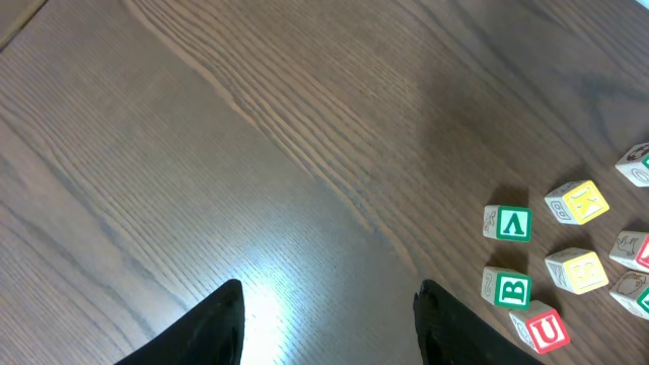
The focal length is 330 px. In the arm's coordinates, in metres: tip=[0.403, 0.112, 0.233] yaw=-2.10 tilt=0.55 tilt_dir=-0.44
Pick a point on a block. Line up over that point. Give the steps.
Block: pixel (578, 273)
Where the gripper would land: (338, 238)
Error right in the picture ≈ 0.211 m
Error up in the picture ≈ -0.025 m
Picture right, in the arm's axes = (cos(yaw), sin(yaw)) = (cos(-2.10), sin(-2.10)) = (-0.505, -0.863)
Picture up, in the arm's axes = (-sin(yaw), cos(yaw)) = (0.863, -0.505)
Move = error right × picture right + error up × picture up = 0.211 × (-0.505, -0.863) + (-0.025) × (0.863, -0.505) = (-0.128, -0.169) m
New position = tip + move = (0.403, 0.112) + (-0.128, -0.169) = (0.275, -0.057) m
Distance to move = √((-0.128)² + (-0.169)²) = 0.212 m
Lined up before moving (within 0.02 m)? 0.212 ≥ 0.02, so no
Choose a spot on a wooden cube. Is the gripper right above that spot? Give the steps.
Wooden cube: pixel (508, 219)
Where the gripper would land: (338, 238)
Error right in the picture ≈ 0.153 m
Error up in the picture ≈ 0.021 m
Picture right, in the arm's axes = (cos(yaw), sin(yaw)) = (cos(-2.10), sin(-2.10)) = (-0.505, -0.863)
Picture up, in the arm's axes = (-sin(yaw), cos(yaw)) = (0.863, -0.505)
Move = error right × picture right + error up × picture up = 0.153 × (-0.505, -0.863) + 0.021 × (0.863, -0.505) = (-0.059, -0.143) m
New position = tip + move = (0.403, 0.112) + (-0.059, -0.143) = (0.344, -0.031) m
Distance to move = √((-0.059)² + (-0.143)²) = 0.155 m
Lined up (within 0.02 m)? 0.155 ≥ 0.02, so no
